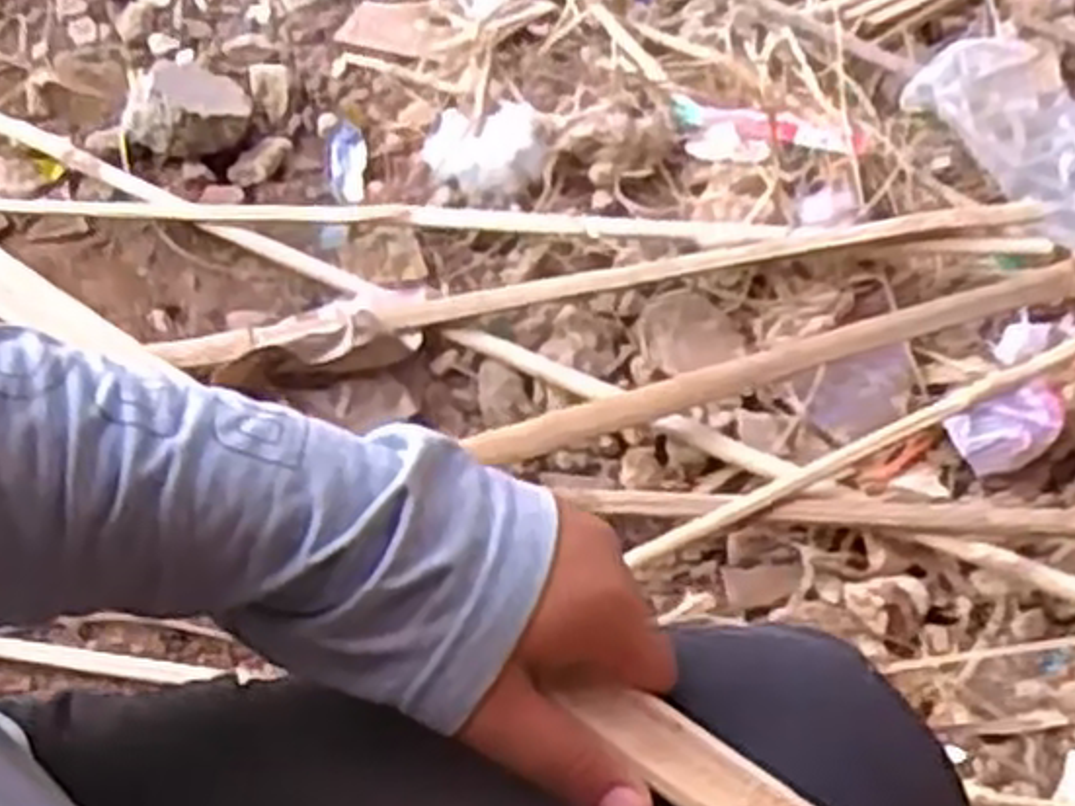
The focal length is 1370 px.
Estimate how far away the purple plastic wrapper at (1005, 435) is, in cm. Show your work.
Opposite edges: (956, 453), (1064, 402)
Actual size ~ 8.0 cm
Size in the image = sqrt((1064 - 956)**2 + (453 - 402)**2) = 119 px
Depth = focal length * actual size / size in the image = 1370 * 8.0 / 119 = 92.1 cm
